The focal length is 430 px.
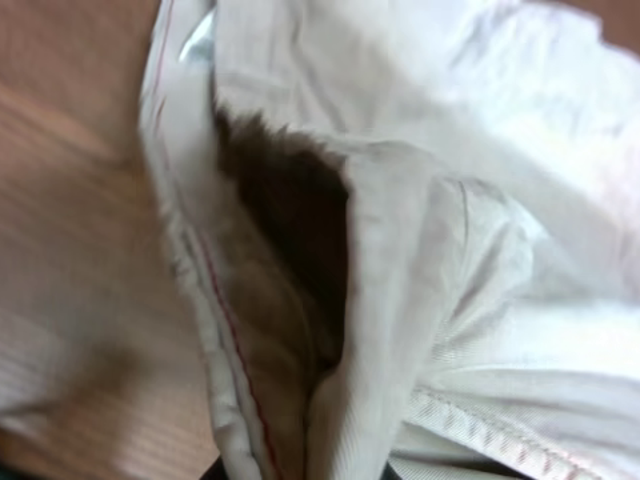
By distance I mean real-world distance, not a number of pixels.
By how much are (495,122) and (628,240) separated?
0.223 metres

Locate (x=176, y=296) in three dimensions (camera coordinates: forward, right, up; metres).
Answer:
(0.299, -0.100, -0.040)

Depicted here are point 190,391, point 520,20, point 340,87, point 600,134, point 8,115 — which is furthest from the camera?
point 600,134

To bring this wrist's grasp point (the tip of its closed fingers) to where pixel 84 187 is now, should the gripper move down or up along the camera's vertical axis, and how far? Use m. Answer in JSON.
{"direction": "up", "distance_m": 0.068}

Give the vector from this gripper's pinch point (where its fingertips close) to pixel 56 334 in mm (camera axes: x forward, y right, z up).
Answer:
(175, -165, -26)

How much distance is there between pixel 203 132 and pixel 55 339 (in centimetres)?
16.6

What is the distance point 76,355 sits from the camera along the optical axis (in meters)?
0.275

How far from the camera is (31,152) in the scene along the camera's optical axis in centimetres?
26.0

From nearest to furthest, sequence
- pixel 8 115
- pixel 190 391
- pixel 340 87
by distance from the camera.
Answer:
pixel 8 115
pixel 190 391
pixel 340 87

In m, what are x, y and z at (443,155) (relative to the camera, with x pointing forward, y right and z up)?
(0.373, 0.105, 0.072)

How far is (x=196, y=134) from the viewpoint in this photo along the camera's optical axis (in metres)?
0.294

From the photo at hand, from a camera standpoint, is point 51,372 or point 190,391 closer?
point 51,372

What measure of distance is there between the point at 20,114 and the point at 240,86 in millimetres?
141

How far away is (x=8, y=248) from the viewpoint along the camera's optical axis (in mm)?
258

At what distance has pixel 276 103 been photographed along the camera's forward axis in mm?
316

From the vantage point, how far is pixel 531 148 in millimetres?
415

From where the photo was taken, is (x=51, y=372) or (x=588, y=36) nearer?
(x=51, y=372)

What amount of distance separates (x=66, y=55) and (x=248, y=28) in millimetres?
123

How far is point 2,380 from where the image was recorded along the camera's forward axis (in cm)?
25.9

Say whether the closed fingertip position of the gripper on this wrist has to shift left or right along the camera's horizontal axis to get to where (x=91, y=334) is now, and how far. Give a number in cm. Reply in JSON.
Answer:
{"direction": "left", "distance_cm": 14.6}

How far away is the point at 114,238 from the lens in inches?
11.08

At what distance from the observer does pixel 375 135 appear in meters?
0.345

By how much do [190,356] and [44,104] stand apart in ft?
0.624

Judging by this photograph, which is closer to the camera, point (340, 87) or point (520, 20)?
point (340, 87)

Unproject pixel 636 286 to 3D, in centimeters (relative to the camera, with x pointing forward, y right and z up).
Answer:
(48.3, 34.7, -5.0)

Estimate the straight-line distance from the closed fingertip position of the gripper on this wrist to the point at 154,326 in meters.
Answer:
0.228

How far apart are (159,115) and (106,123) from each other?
0.112ft
